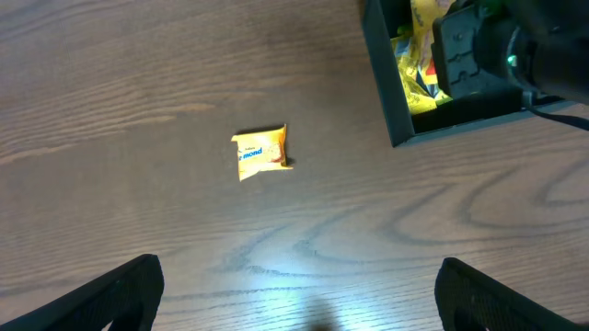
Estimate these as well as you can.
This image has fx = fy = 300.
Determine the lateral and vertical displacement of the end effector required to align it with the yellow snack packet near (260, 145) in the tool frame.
left: 4.6 centimeters and down: 7.4 centimeters
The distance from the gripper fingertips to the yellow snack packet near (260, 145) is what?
approximately 29.8 centimeters
